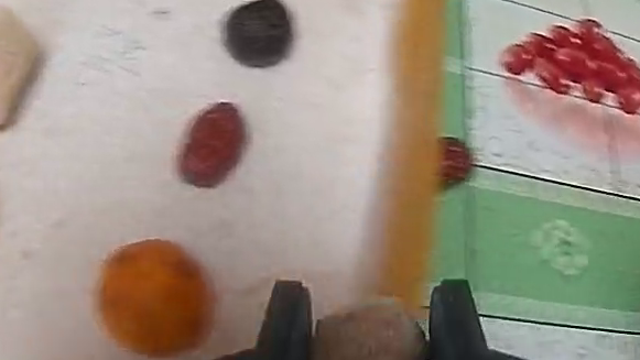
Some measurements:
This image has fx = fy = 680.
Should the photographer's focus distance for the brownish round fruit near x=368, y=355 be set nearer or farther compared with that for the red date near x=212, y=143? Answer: Nearer
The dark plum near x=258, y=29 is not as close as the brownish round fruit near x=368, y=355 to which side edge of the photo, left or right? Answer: Right
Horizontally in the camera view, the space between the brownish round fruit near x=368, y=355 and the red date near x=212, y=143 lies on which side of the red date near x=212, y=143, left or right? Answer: Right
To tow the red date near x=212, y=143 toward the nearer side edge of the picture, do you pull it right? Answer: No
